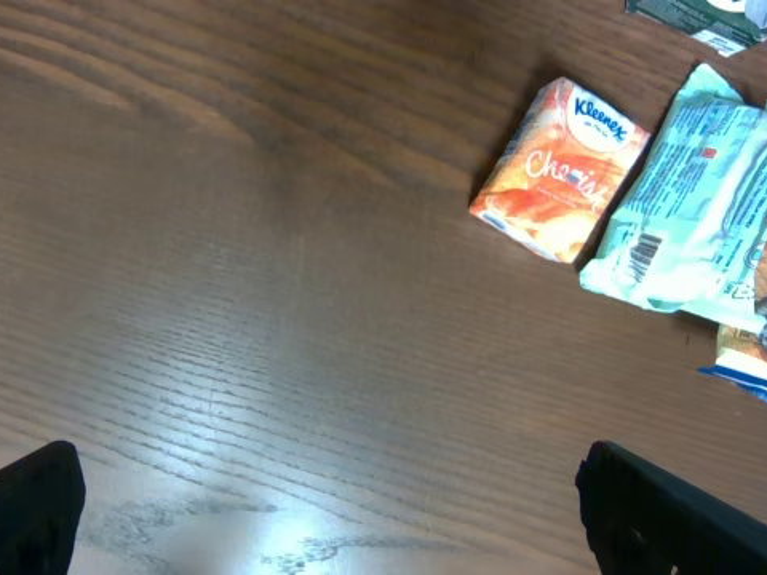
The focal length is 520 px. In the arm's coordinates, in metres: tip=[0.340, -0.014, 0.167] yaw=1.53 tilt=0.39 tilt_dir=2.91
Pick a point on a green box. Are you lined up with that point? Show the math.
Green box: at (729, 24)
Spot straight below the gripper: (295, 330)
Gap right in the picture ≈ 0.206 m
Gap up in the picture ≈ 0.153 m
Picture right, in the arm's axes = (cos(yaw), sin(yaw)) = (cos(1.53), sin(1.53)) = (0.041, 0.999)
Picture up, in the arm's axes = (-sin(yaw), cos(yaw)) = (-0.999, 0.041)
Move = gap right × picture right + gap up × picture up = 0.206 × (0.041, 0.999) + 0.153 × (-0.999, 0.041) = (-0.144, 0.212) m
Goal = tip + move = (0.340, -0.014) + (-0.144, 0.212) = (0.196, 0.198) m
Distance to move = √((-0.144)² + 0.212²) = 0.256 m
Lined up (within 0.02 m)? 0.256 ≥ 0.02, so no
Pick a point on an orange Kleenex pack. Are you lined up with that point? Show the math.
Orange Kleenex pack: at (576, 146)
Spot straight below the gripper: (295, 330)
Gap right in the picture ≈ 0.127 m
Gap up in the picture ≈ 0.091 m
Picture right, in the arm's axes = (cos(yaw), sin(yaw)) = (cos(1.53), sin(1.53)) = (0.041, 0.999)
Picture up, in the arm's axes = (-sin(yaw), cos(yaw)) = (-0.999, 0.041)
Move = gap right × picture right + gap up × picture up = 0.127 × (0.041, 0.999) + 0.091 × (-0.999, 0.041) = (-0.086, 0.131) m
Goal = tip + move = (0.340, -0.014) + (-0.086, 0.131) = (0.254, 0.117) m
Distance to move = √((-0.086)² + 0.131²) = 0.157 m
Lined up (within 0.02 m)? 0.157 ≥ 0.02, so no
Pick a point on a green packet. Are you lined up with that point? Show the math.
Green packet: at (679, 254)
Spot straight below the gripper: (295, 330)
Gap right in the picture ≈ 0.179 m
Gap up in the picture ≈ 0.041 m
Picture right, in the arm's axes = (cos(yaw), sin(yaw)) = (cos(1.53), sin(1.53)) = (0.041, 0.999)
Picture up, in the arm's axes = (-sin(yaw), cos(yaw)) = (-0.999, 0.041)
Move = gap right × picture right + gap up × picture up = 0.179 × (0.041, 0.999) + 0.041 × (-0.999, 0.041) = (-0.034, 0.181) m
Goal = tip + move = (0.340, -0.014) + (-0.034, 0.181) = (0.306, 0.167) m
Distance to move = √((-0.034)² + 0.181²) = 0.184 m
Lined up (within 0.02 m)? 0.184 ≥ 0.02, so no
